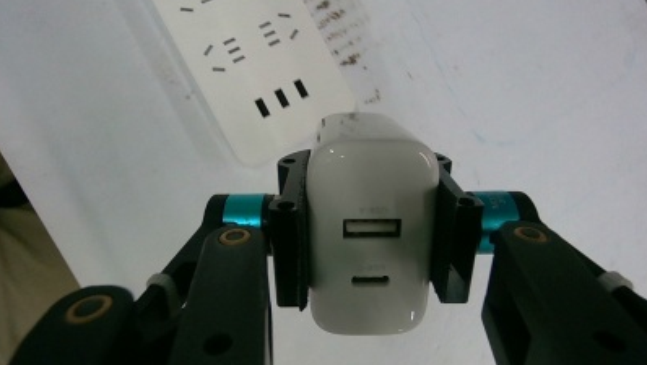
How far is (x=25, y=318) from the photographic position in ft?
1.105

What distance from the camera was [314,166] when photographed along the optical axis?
8.6 centimetres

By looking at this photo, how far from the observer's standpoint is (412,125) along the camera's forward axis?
270mm

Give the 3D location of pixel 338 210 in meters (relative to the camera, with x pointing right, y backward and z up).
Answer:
(0.004, -0.087, -0.007)

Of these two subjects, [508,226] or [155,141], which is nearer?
[508,226]

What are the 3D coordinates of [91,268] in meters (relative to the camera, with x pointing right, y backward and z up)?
(-0.154, -0.236, -0.058)

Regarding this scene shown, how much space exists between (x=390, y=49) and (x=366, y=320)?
8.85 inches

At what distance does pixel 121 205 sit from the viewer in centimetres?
23.9

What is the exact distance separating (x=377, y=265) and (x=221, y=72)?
17.7 cm

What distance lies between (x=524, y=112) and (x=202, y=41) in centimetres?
24.9

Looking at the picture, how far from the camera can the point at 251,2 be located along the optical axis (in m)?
0.225

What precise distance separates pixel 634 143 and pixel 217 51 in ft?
1.140

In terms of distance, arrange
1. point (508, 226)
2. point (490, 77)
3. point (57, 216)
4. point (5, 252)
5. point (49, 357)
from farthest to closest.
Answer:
point (5, 252) → point (490, 77) → point (57, 216) → point (508, 226) → point (49, 357)

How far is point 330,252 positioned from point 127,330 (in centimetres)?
4.8

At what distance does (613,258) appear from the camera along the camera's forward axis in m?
0.296

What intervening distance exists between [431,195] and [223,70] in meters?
0.178

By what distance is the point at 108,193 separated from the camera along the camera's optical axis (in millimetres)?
238

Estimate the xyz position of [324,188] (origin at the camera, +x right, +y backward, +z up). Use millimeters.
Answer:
(0, -86, -2)

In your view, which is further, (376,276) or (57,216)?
(57,216)

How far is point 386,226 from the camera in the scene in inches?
3.53

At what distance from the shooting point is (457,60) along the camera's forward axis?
10.86 inches

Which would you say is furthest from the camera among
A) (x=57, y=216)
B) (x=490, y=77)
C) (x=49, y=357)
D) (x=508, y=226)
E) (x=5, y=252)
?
(x=5, y=252)
